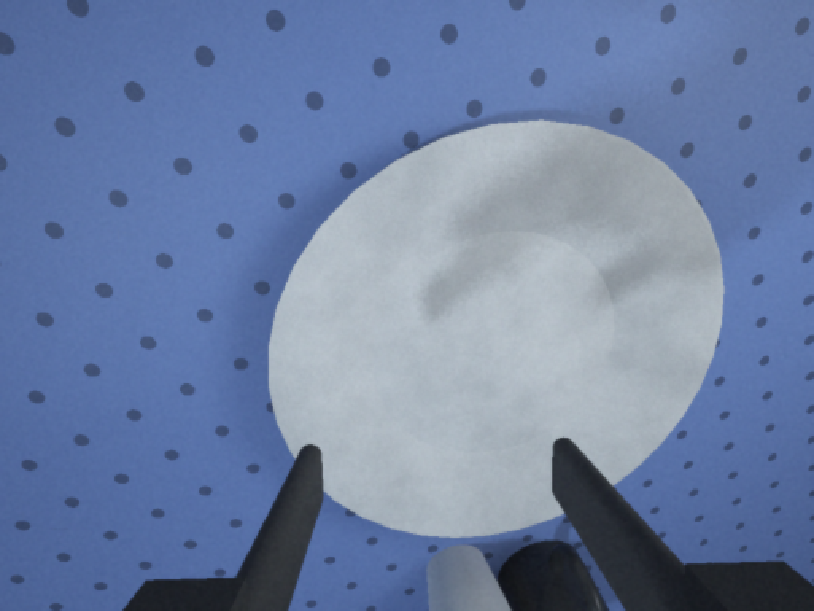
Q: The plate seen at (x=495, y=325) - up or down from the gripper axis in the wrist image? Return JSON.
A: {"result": "up"}
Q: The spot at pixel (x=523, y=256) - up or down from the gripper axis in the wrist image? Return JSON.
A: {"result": "up"}
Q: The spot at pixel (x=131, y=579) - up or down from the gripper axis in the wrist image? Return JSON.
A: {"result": "down"}
